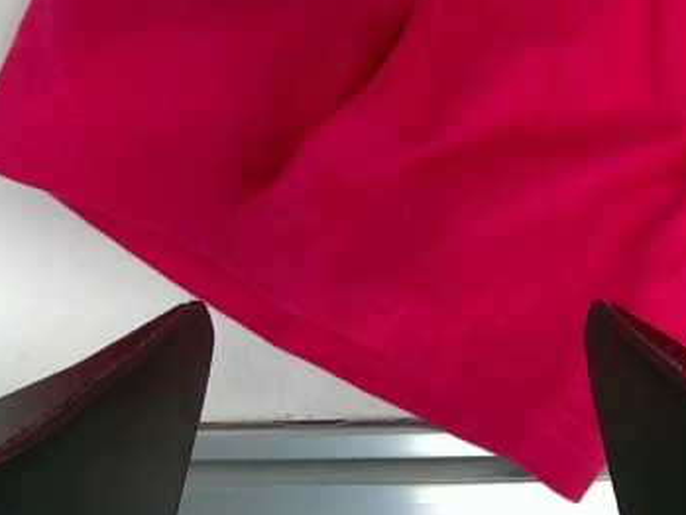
Input: Find out if the metal rail @ column 360, row 447 is farther than 10 centimetres from the camera
Return a boolean.
Output: true
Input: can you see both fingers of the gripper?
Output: yes, both of them are in view.
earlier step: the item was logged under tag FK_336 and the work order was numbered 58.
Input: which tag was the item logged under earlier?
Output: it was logged under tag FK_336.
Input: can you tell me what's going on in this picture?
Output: a bright pinkish-red piece of fabric, maybe a shirt, is spread over a white surface with some folds in it. two dark gripper fingers come in from the lower left and right, and a silvery metal strip runs along the bottom.
Input: how far away is the spot at column 276, row 242 from the camera in this shot
In centimetres, please.
Output: 22.5
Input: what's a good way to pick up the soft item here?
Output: pinch an edge and lift gently
